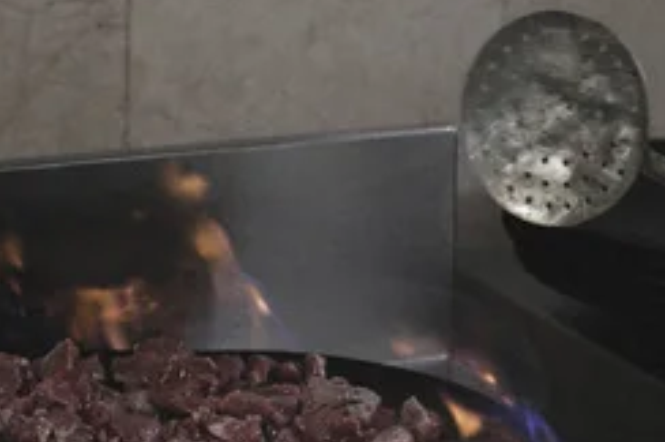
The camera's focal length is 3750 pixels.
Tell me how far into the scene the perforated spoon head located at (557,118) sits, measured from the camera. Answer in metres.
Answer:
about 2.28 meters
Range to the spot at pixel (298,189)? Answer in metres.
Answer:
about 2.50 meters
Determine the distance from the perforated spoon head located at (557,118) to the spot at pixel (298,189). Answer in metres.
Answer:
about 0.27 meters
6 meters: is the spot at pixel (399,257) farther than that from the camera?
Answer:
no
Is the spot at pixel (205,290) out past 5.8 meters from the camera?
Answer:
no
